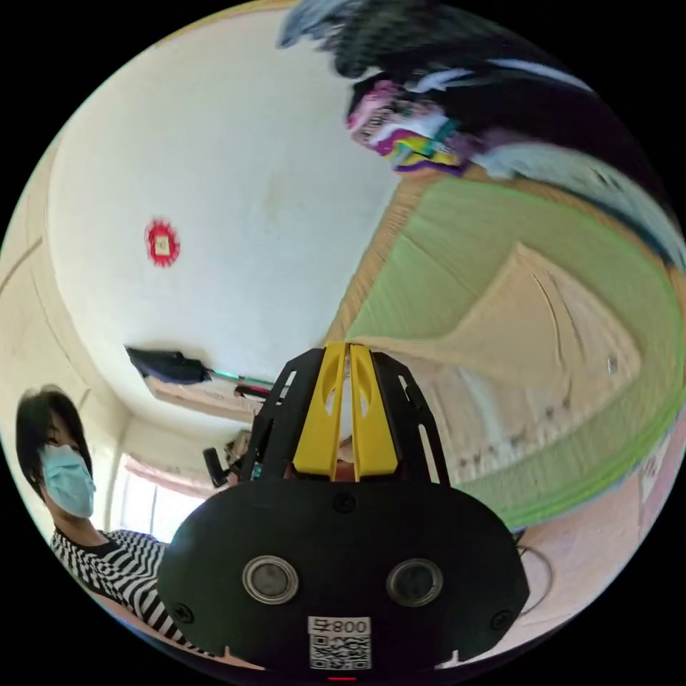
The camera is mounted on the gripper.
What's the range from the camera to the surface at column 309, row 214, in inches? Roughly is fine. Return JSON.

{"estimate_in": 20}

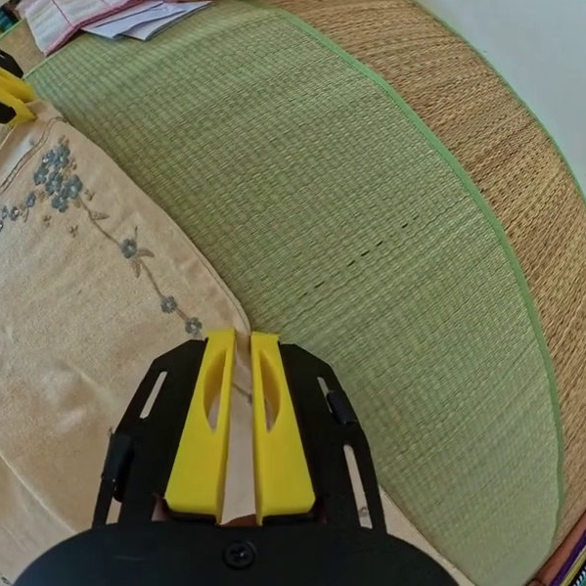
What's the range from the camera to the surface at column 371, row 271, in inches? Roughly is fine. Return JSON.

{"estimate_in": 7}

